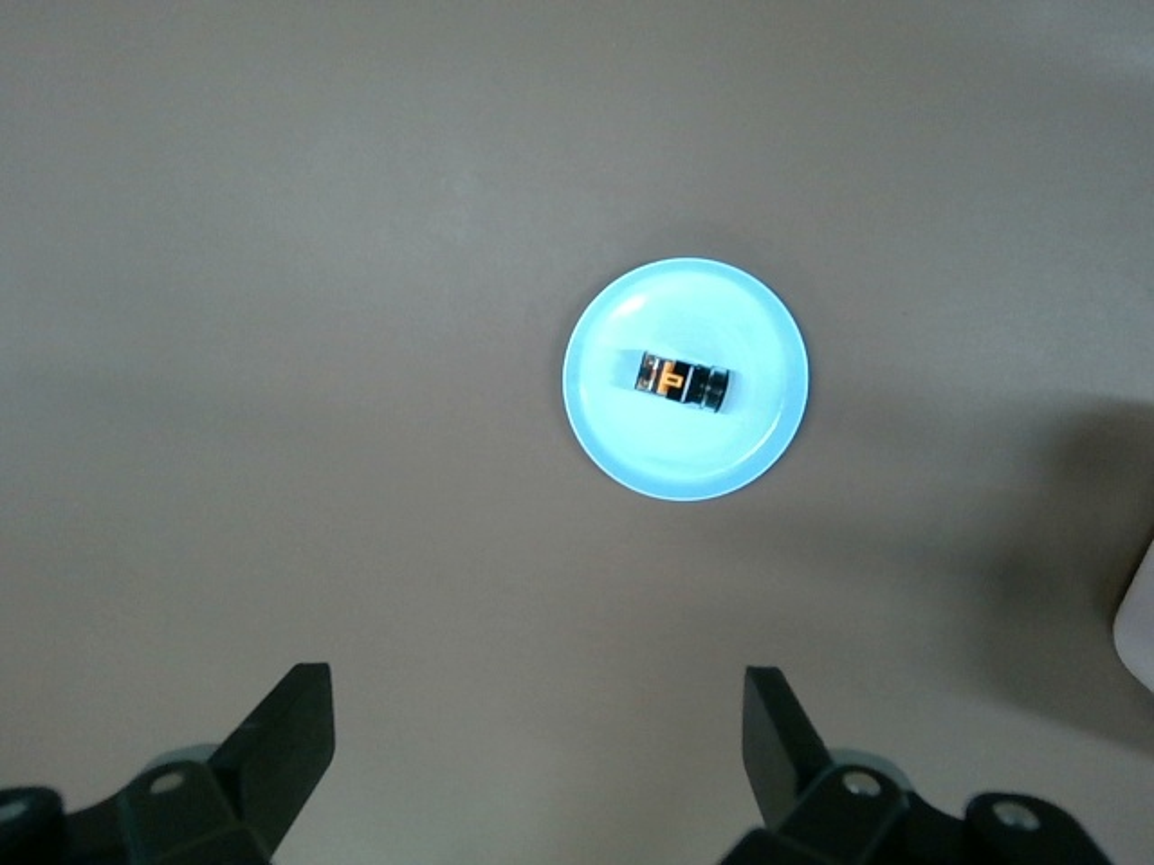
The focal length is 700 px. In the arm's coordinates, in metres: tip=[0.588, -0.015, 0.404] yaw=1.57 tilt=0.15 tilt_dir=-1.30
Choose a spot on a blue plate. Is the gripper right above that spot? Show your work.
Blue plate: pixel (698, 310)
Where the gripper would land: (642, 452)
Error right in the image ≈ 0.044 m
Error up in the image ≈ 0.111 m
Image right, in the arm's axes = (cos(yaw), sin(yaw)) = (cos(1.57), sin(1.57)) = (0.001, 1.000)
Image up, in the arm's axes = (-sin(yaw), cos(yaw)) = (-1.000, 0.001)
Move = error right * image right + error up * image up = 0.044 * (0.001, 1.000) + 0.111 * (-1.000, 0.001) = (-0.111, 0.044) m
New position = tip + move = (0.588, -0.015) + (-0.111, 0.044) = (0.477, 0.029) m
Distance to move = sqrt((-0.111)^2 + 0.044^2) = 0.119 m
Lined up (within 0.02 m)? 0.119 >= 0.02, so no
